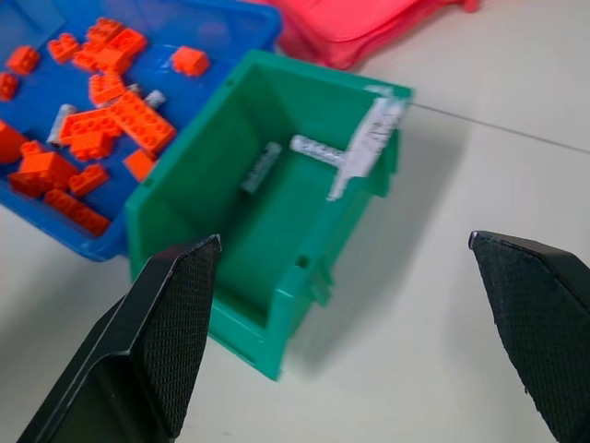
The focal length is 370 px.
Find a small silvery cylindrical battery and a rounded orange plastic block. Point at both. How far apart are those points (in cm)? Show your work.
Small silvery cylindrical battery: at (66, 110), depth ≈ 36.1 cm
Rounded orange plastic block: at (189, 62), depth ≈ 35.0 cm
Difference in the image plane ≈ 13.4 cm
Depth difference = 36.1 − 35.0 = 1.1 cm
Straight-line distance = √(difference in the image plane² + depth difference²) = √(13.4² + 1.1²) = 13.4 cm
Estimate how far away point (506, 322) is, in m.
0.086
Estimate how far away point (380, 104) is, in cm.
21.3
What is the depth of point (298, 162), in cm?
28.7
